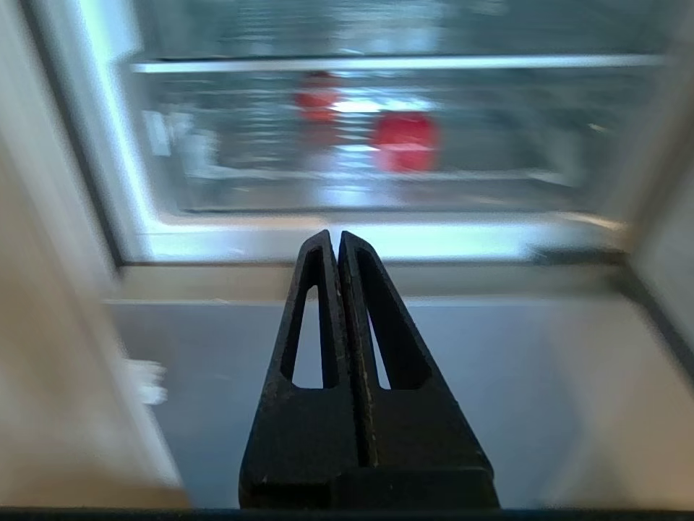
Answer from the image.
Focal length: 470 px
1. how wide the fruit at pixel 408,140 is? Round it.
about 7 centimetres
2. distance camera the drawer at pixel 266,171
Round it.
about 52 centimetres
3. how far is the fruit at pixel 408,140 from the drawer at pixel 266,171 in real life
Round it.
about 16 centimetres
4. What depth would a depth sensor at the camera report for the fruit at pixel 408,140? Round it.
about 51 centimetres
